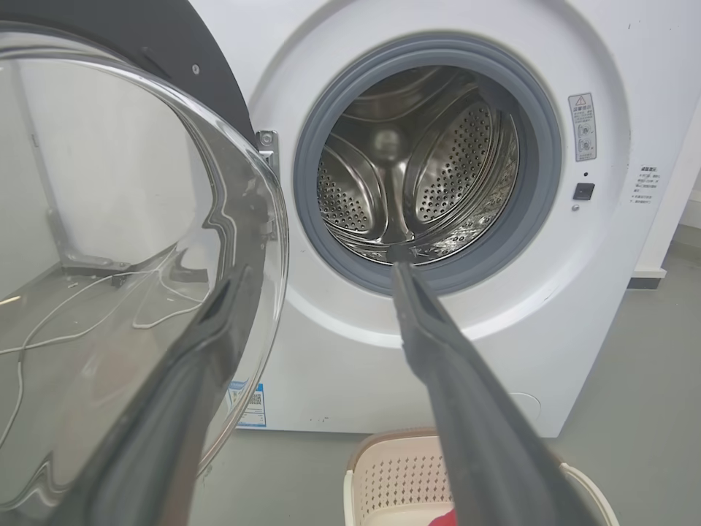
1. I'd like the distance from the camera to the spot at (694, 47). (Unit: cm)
about 38.7 cm
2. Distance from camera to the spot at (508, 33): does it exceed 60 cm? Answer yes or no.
no
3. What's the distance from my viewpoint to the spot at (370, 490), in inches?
about 21.2 in
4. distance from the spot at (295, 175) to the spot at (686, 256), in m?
about 1.701 m
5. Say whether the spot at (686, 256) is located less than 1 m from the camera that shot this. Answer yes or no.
no
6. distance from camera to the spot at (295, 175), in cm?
about 45.8 cm
